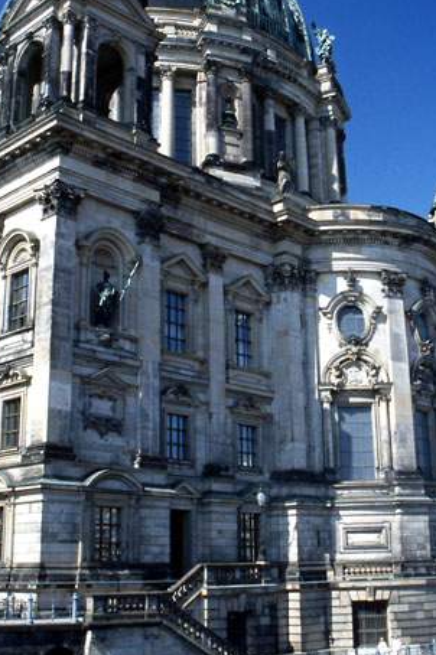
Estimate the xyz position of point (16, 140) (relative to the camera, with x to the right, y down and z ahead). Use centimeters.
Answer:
(-756, -702, 3450)

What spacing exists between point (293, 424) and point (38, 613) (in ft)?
51.6

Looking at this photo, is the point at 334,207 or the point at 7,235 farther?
the point at 334,207

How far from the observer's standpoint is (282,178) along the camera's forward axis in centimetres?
4478

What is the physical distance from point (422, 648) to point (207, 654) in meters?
13.1

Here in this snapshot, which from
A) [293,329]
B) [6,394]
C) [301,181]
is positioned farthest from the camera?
[301,181]

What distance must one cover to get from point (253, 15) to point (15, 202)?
24.4 metres

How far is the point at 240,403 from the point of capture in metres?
39.5

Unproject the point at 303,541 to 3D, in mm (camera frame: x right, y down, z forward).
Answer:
(3591, 8926, 38980)

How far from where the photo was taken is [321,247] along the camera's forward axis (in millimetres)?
44112

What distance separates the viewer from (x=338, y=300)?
43261 millimetres

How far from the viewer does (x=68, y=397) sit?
105 feet

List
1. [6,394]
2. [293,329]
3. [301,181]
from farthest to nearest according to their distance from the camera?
[301,181]
[293,329]
[6,394]

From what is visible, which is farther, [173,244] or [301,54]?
[301,54]

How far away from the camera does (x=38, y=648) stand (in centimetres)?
2520

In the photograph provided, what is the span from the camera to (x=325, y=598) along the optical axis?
1526 inches

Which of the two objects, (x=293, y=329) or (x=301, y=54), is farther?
(x=301, y=54)

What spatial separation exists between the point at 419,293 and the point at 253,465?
40.3ft

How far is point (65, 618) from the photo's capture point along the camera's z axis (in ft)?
87.6

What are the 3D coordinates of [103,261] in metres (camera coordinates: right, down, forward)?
(-4.35, -2.50, 35.01)

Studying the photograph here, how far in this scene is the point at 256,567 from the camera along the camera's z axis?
119 feet

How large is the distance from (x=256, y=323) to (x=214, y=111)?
13.8 m

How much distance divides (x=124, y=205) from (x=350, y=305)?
42.9ft
